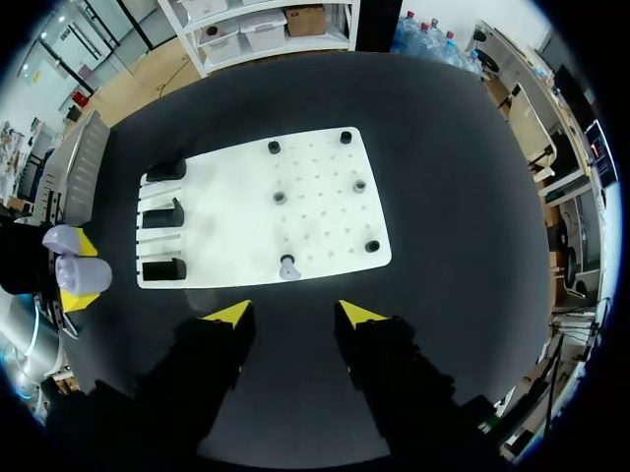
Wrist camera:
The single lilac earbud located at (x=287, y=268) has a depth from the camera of 0.162 metres.
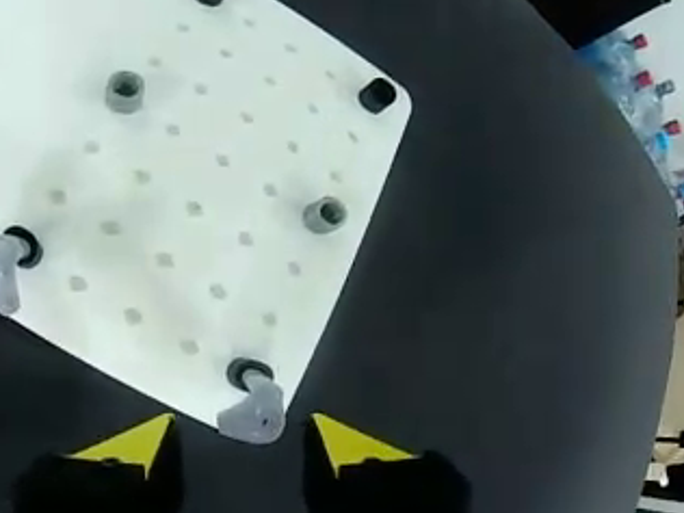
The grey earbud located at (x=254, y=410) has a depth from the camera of 0.112 metres.
